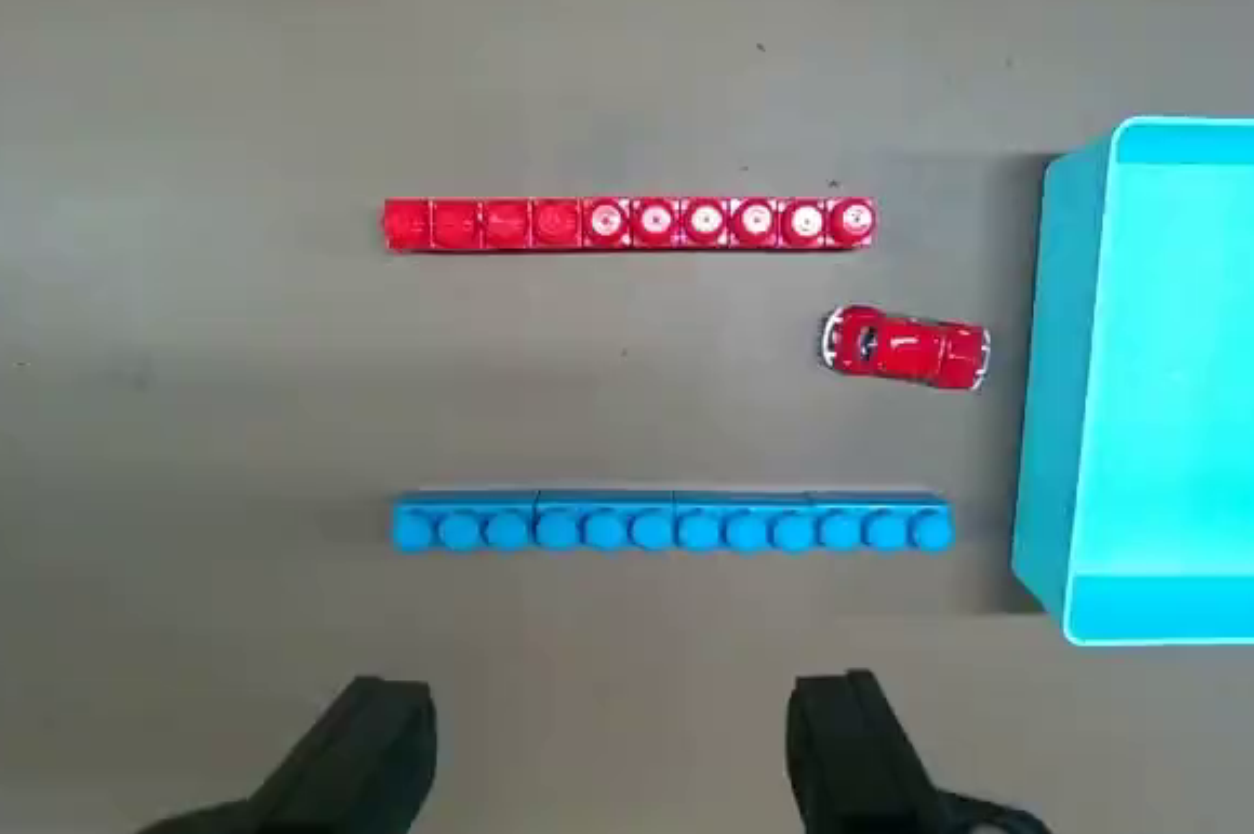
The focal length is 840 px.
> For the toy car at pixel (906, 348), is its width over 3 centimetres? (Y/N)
Y
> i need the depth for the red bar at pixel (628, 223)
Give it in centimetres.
about 52.8 centimetres
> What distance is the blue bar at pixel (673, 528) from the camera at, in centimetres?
about 57.2 centimetres
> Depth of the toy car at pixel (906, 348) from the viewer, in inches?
about 22.2 inches
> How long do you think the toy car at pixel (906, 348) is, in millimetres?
about 111 millimetres
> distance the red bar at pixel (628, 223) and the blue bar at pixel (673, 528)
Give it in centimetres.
about 20.4 centimetres
